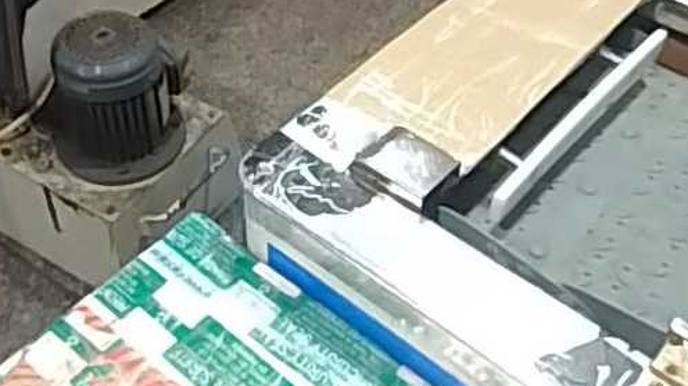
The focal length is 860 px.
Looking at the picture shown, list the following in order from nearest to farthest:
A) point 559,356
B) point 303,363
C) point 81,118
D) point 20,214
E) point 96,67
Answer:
1. point 559,356
2. point 303,363
3. point 96,67
4. point 81,118
5. point 20,214

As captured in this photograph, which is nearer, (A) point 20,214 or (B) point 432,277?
(B) point 432,277

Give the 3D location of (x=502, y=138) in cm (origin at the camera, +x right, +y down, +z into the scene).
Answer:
(14.6, -5.1, 78.8)

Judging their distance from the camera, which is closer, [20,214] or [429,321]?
[429,321]

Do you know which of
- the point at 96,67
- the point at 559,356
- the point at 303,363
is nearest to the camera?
the point at 559,356

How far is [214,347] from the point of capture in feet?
2.346

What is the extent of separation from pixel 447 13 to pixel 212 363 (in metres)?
0.440

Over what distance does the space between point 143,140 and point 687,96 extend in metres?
0.846

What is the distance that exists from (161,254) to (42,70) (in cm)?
78.1

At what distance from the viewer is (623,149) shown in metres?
0.869

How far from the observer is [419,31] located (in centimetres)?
88.3

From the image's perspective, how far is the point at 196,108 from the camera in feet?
5.028

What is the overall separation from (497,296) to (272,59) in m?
1.443

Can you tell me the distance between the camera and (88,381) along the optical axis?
690 millimetres

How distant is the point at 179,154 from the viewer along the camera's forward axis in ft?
4.885

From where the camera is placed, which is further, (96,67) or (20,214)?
(20,214)

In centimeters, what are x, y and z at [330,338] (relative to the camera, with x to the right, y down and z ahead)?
(-1.1, 12.1, 72.5)

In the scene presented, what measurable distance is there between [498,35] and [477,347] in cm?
36.7

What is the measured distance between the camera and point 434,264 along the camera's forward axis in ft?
2.292

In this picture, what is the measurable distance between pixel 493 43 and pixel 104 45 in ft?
2.243

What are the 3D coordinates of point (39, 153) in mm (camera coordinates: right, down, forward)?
(-517, -67, 1443)

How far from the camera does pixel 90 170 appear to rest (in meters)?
1.422

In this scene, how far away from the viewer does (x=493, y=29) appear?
0.888 m
